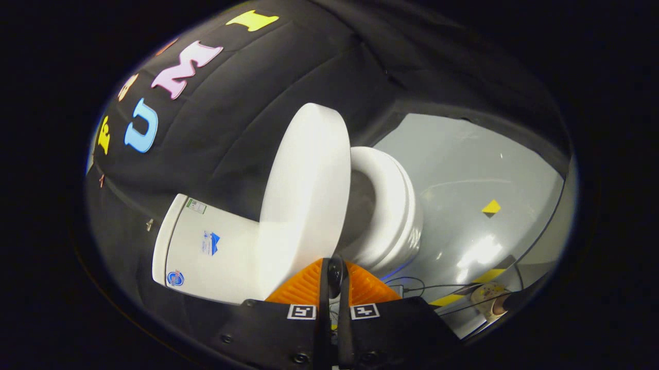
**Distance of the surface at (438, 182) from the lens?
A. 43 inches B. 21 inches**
B

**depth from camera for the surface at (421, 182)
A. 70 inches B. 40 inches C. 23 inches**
C

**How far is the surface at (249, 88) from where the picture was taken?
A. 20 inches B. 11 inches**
A

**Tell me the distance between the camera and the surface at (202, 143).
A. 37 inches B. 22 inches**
B

